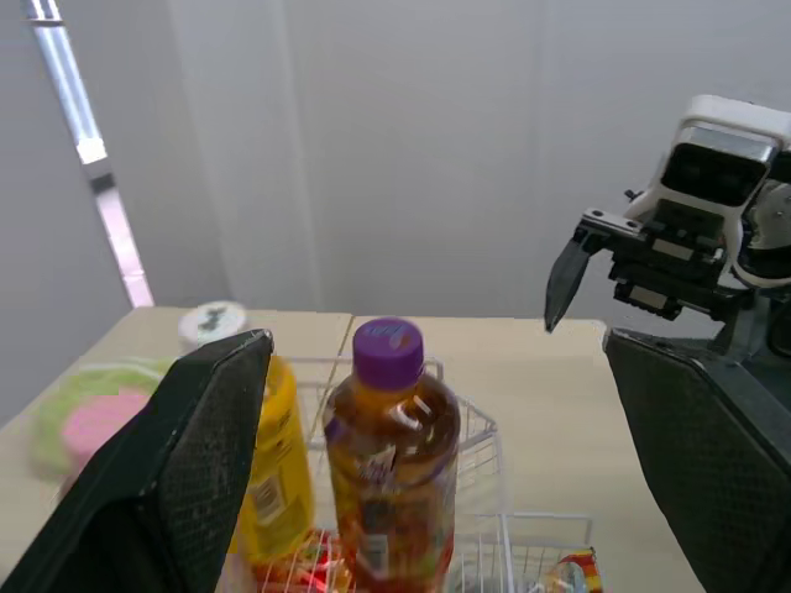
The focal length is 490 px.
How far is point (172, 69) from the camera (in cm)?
72.2
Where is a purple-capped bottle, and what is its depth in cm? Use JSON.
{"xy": [391, 416], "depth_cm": 20.3}
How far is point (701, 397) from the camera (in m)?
0.071
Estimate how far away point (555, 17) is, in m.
0.838
